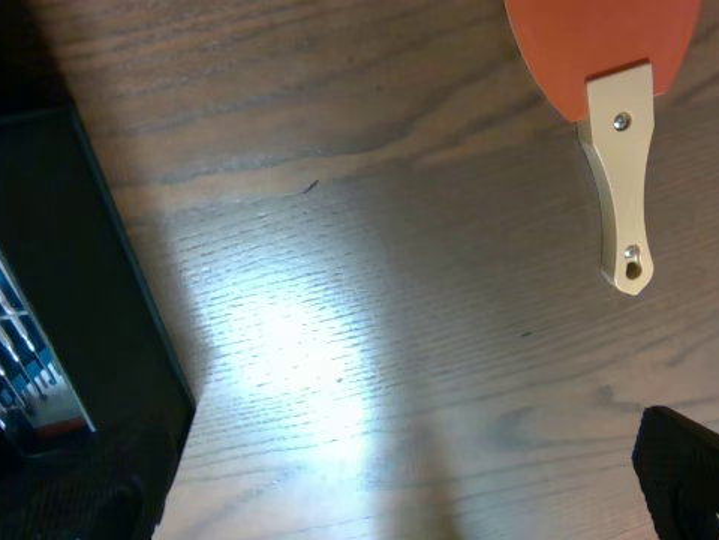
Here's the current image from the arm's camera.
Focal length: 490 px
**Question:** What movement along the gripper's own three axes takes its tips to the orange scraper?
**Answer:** Right: 3.8 inches, up: 2.8 inches, forward: 7.2 inches

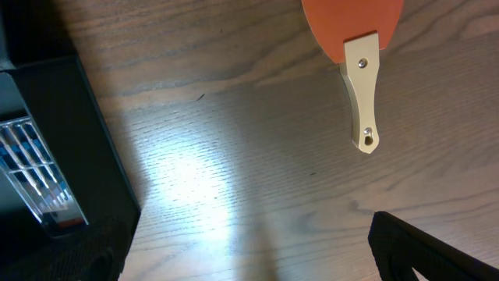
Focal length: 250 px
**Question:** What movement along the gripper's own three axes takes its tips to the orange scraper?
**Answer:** Right: 3.8 inches, up: 2.8 inches, forward: 7.2 inches

